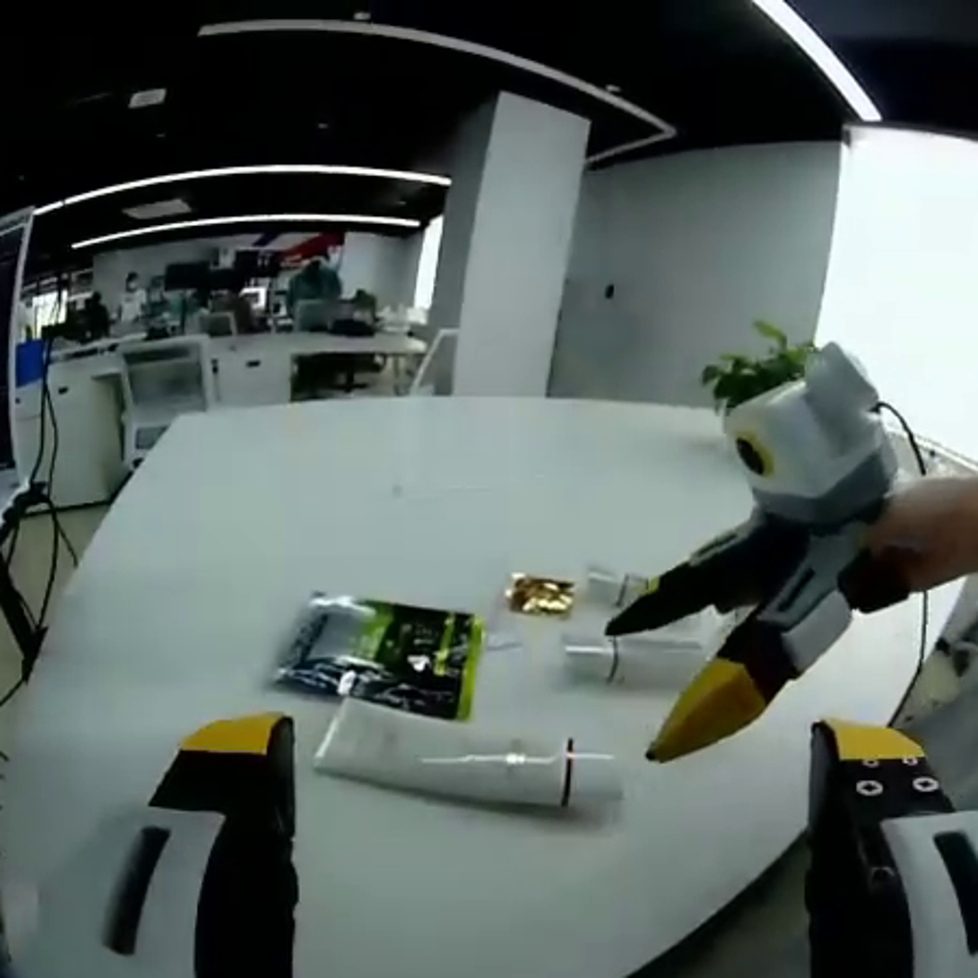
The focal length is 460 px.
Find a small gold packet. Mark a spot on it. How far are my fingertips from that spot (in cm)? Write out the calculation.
Where the fingertips would meet: pixel (544, 696), depth ≈ 12.4 cm
Small gold packet: pixel (532, 595), depth ≈ 43.8 cm
Forward = object depth - fingertip depth = 43.8 - 12.4 = 31.4 cm
Right of the fingertips ≈ -1.8 cm
Down from the fingertips ≈ 2.2 cm
Total distance = √(forward² + right² + down²) = √(31.4² + (-1.8)² + 2.2²) = 31.5 cm
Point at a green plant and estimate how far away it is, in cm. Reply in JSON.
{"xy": [740, 378], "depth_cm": 102.8}
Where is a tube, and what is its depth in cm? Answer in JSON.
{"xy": [382, 747], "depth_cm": 25.1}
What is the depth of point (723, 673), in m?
0.160
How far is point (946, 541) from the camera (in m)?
0.169
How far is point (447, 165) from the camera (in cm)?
379.4
